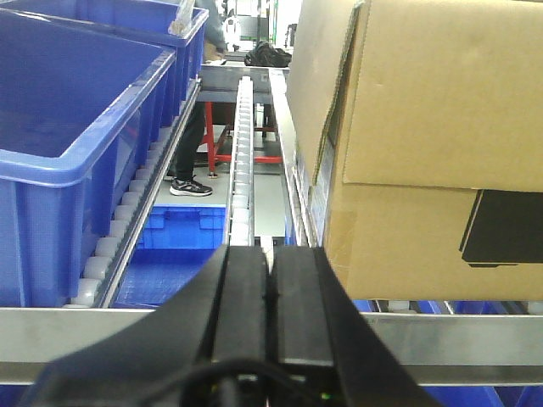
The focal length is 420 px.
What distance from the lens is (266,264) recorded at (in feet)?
0.346

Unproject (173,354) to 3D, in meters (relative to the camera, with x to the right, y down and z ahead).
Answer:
(-0.014, 0.027, 0.066)

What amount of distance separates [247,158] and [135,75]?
23.0 cm

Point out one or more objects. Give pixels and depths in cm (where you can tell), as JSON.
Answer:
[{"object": "roller track", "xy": [241, 169], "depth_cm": 70.3}, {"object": "blue bin", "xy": [76, 127]}]

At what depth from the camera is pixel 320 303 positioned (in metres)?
0.088

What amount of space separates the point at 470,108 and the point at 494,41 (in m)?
0.045

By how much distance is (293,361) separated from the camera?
0.073 m

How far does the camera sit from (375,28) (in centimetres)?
27.4

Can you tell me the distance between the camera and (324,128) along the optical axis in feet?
1.112

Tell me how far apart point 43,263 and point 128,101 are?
0.570 feet

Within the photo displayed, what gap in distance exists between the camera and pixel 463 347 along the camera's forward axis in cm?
40.9

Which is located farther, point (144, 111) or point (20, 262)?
point (144, 111)

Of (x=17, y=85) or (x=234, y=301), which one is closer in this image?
(x=234, y=301)

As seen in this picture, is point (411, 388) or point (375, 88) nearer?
point (411, 388)

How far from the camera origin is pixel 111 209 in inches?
19.56

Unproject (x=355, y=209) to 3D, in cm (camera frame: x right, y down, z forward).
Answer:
(7.7, 2.0, 33.9)

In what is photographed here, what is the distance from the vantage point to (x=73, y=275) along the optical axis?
1.275 ft
